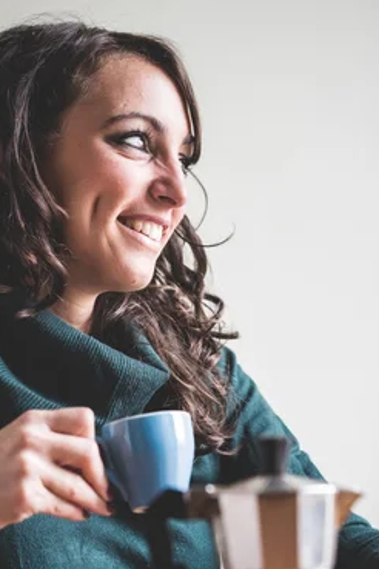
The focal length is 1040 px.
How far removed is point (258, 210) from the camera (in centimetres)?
239

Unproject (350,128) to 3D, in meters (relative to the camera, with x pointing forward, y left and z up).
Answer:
(2.46, -0.37, 0.36)

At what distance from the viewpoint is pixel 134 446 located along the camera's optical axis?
0.91 m

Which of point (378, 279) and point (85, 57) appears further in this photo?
point (378, 279)

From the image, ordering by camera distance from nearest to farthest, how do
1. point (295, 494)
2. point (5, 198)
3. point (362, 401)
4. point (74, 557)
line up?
point (295, 494), point (74, 557), point (5, 198), point (362, 401)

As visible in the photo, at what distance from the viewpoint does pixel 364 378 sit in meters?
2.38

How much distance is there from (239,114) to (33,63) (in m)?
0.90

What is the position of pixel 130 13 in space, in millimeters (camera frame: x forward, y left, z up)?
(2395, 135, 613)

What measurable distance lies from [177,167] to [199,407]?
0.36m

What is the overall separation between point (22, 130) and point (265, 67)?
1.02 meters

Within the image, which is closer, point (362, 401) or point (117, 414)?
point (117, 414)

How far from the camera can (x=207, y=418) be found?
1.53 metres

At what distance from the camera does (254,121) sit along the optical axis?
7.93 feet

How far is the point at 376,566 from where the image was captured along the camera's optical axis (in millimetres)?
1249

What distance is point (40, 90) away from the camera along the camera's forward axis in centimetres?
158

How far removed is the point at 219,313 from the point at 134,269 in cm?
31

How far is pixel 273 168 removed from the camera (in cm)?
241

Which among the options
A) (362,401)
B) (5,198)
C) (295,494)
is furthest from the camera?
(362,401)

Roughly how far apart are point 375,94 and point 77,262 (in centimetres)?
119

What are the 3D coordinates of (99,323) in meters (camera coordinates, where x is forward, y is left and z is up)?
(1.62, 0.14, -0.06)

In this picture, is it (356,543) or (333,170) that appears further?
(333,170)

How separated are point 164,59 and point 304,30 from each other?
94 cm

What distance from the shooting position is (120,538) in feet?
4.46
